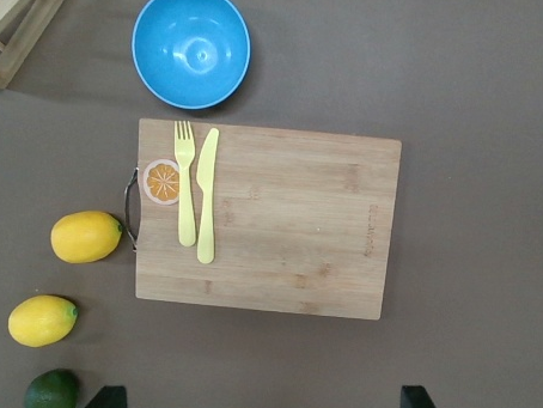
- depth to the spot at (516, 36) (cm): 55.8
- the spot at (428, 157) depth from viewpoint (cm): 58.5
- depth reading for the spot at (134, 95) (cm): 59.7
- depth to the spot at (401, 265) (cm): 60.6
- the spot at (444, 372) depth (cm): 62.3
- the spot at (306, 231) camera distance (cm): 59.6
